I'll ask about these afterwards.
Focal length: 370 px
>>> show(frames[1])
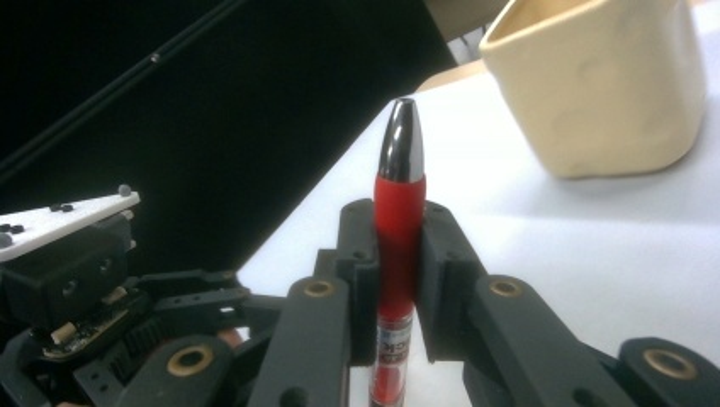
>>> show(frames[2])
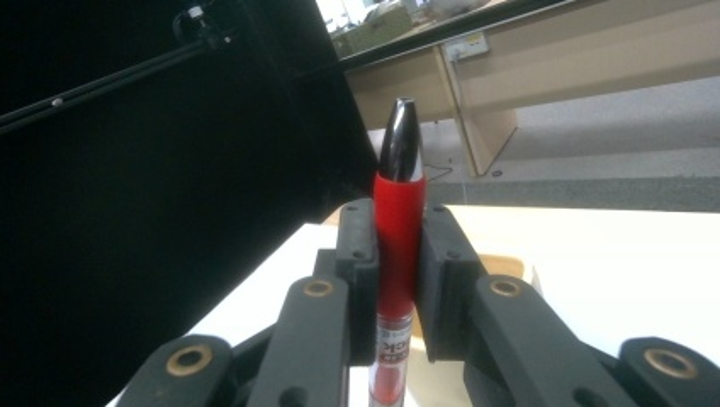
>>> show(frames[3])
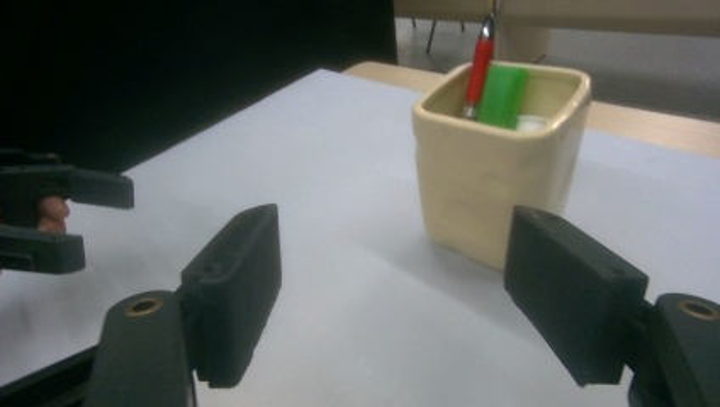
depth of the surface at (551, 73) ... 0.224 meters
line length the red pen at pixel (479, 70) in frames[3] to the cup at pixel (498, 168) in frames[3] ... 0.080 meters
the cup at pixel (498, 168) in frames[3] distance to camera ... 0.193 meters
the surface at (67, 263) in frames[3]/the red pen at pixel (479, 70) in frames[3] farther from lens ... the red pen at pixel (479, 70) in frames[3]
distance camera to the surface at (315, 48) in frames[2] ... 1.309 meters
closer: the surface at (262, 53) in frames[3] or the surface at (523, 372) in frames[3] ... the surface at (523, 372) in frames[3]
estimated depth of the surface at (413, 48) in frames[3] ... 2.365 meters
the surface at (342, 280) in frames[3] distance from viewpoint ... 0.272 meters
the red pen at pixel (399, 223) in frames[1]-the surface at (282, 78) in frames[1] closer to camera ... the red pen at pixel (399, 223) in frames[1]
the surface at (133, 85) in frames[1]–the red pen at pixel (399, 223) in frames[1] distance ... 1.243 meters
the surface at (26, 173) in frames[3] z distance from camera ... 0.242 meters
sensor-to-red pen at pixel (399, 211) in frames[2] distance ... 0.085 meters
